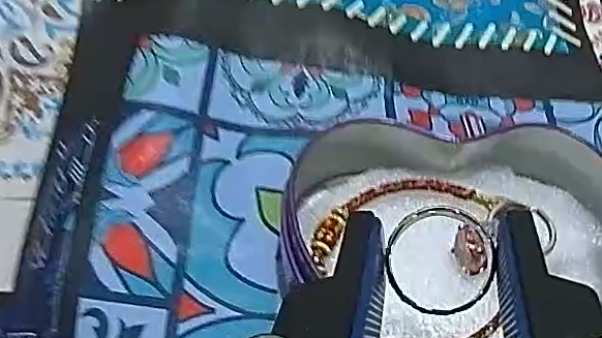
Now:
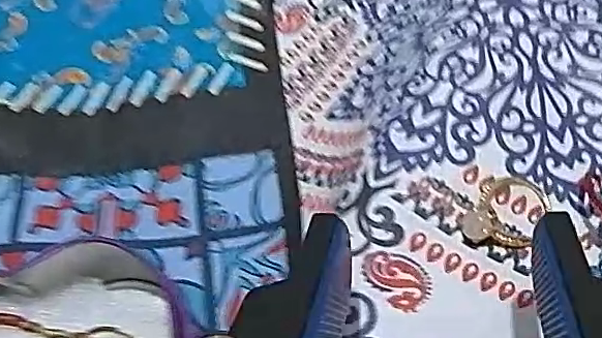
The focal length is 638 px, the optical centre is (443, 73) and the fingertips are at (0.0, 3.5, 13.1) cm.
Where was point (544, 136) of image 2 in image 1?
out of view
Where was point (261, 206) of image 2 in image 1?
out of view
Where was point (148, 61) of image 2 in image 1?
[487, 15]
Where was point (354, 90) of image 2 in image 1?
out of view
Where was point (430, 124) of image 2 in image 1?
out of view
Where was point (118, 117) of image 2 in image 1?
[461, 53]
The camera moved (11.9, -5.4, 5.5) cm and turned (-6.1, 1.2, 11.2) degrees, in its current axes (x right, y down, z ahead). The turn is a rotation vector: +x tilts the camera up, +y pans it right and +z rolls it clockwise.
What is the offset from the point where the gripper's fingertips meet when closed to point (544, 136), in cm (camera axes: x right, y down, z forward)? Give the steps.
Match in image 1: out of view, so can't triangulate
Depth ≈ 18.1 cm
Right of the camera = (x − centre x) × depth ÷ focal length = (544 − 443) × 18.1 ÷ 638 = 2.9 cm
Down from the camera = (y − centre y) × depth ÷ focal length = (136 − 73) × 18.1 ÷ 638 = 1.8 cm
From the fingertips = (right, down, depth) − fingertips = (2.9, 1.8, 18.1) − (0.0, 3.5, 13.1) = (2.9, -1.7, 5.0) cm
Would closing now pinch that exact spot? no
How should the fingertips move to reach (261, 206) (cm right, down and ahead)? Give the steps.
Match in image 1: out of view, so can't triangulate
Depth ≈ 19.5 cm
Right of the camera ≈ -5.8 cm
Down from the camera ≈ 4.2 cm
From the fingertips = (right, down, depth) − fingertips = (-5.8, 4.2, 19.5) − (0.0, 3.5, 13.1) = (-5.8, 0.7, 6.4) cm
Would closing now pinch that exact spot? no
